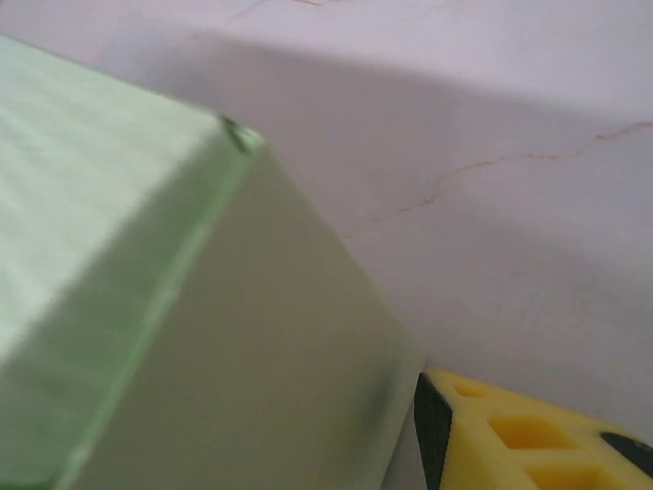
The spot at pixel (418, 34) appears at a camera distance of 0.161 m.
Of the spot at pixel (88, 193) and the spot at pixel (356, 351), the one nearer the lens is the spot at pixel (88, 193).
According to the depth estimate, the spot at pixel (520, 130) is 0.129 m from the camera.
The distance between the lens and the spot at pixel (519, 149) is 0.127 m.
